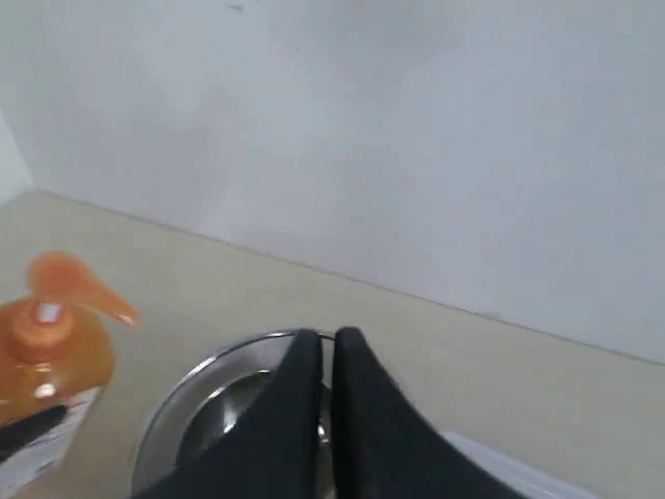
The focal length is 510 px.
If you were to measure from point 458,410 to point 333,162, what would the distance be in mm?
279

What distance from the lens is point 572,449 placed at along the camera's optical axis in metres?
0.447

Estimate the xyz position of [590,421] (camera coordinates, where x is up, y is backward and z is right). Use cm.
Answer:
(-17.5, -46.7, 23.4)

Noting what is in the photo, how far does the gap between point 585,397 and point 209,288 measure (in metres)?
0.445

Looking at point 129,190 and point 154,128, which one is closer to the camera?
point 154,128

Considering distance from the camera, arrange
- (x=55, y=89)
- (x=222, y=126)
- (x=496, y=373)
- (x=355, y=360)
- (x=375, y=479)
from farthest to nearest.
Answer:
(x=55, y=89) > (x=222, y=126) > (x=496, y=373) > (x=355, y=360) > (x=375, y=479)

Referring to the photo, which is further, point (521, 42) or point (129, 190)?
point (129, 190)

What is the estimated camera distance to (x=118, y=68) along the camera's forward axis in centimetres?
62.5

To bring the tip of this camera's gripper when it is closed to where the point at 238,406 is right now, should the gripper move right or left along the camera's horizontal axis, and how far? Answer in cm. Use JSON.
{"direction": "left", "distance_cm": 7.8}

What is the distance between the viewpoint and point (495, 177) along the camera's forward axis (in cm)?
47.4

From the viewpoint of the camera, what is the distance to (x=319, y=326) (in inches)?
23.42

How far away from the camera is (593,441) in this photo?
0.451 meters

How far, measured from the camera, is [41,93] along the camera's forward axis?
72.8 cm

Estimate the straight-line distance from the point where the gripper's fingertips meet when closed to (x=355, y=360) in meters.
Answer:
0.022

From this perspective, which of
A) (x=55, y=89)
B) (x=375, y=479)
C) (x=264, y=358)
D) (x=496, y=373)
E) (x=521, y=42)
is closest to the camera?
(x=375, y=479)

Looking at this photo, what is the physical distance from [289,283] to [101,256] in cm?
30.0

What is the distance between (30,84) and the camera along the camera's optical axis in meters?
0.727

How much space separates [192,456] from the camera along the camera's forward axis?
0.406 metres

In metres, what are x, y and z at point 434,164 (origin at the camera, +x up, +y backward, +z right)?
(0.060, -0.496, 0.100)

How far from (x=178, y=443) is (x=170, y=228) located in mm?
426

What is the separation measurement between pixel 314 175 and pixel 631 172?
0.306 meters

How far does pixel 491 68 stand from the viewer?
415 millimetres

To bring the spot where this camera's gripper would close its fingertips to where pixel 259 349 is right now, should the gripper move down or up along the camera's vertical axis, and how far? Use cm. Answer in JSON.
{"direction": "down", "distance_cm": 7.9}

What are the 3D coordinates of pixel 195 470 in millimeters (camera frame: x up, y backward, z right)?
(-30, -64, -17)

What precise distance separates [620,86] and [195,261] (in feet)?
1.798

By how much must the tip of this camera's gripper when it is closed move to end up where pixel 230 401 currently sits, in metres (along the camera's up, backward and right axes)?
(-0.116, -0.316, -0.085)
